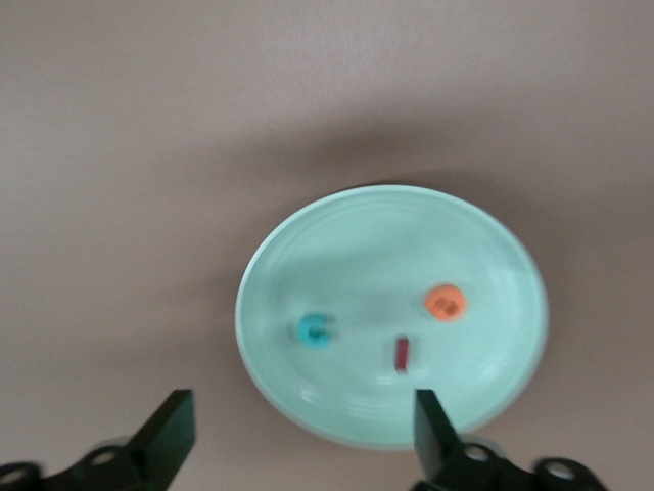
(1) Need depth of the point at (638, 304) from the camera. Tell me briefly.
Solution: It's roughly 10.3 inches from the lens.
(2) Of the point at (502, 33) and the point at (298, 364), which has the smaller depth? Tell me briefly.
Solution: The point at (502, 33) is the nearer one.
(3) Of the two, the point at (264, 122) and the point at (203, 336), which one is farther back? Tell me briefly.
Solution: My answer is the point at (203, 336).
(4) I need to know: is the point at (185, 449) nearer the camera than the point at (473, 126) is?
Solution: Yes
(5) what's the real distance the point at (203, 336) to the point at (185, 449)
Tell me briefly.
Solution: Estimated: 6.2 inches.
